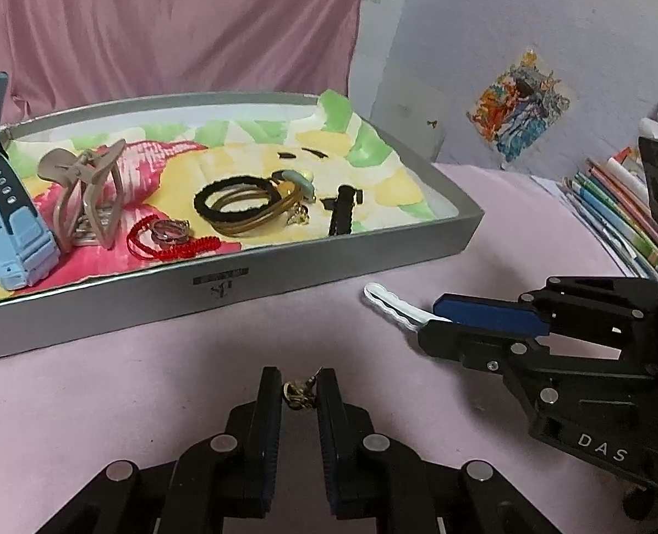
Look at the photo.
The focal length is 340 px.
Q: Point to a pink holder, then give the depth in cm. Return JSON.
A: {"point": null, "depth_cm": null}
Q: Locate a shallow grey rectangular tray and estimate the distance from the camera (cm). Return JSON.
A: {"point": [204, 290], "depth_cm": 13.2}
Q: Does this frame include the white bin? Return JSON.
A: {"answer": false}
